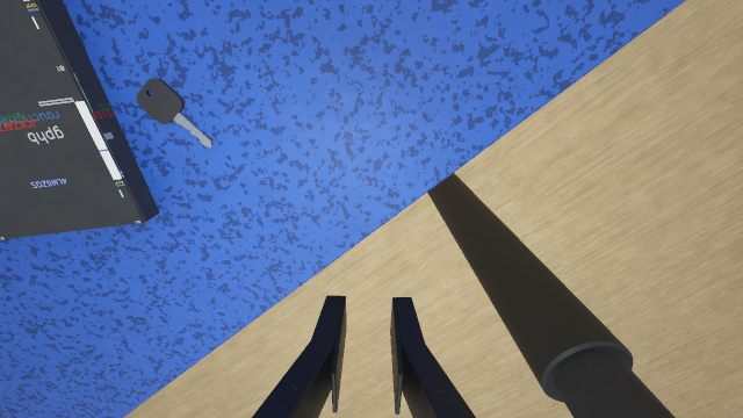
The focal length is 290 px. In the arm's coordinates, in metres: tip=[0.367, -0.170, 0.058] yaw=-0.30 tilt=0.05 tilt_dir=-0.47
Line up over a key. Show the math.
Key: pixel (167, 107)
Where the gripper would land: (364, 207)
Offset right in the image ~ -0.129 m
Offset up in the image ~ 0.071 m
Image right, in the arm's axes = (cos(yaw), sin(yaw)) = (cos(-0.30), sin(-0.30)) = (0.955, -0.296)
Image up, in the arm's axes = (-sin(yaw), cos(yaw)) = (0.296, 0.955)
Move = offset right * image right + offset up * image up = -0.129 * (0.955, -0.296) + 0.071 * (0.296, 0.955) = (-0.102, 0.106) m
New position = tip + move = (0.367, -0.170) + (-0.102, 0.106) = (0.265, -0.064) m
Distance to move = sqrt((-0.102)**2 + 0.106**2) = 0.147 m
Lined up already (within 0.02 m)? 0.147 >= 0.02, so no
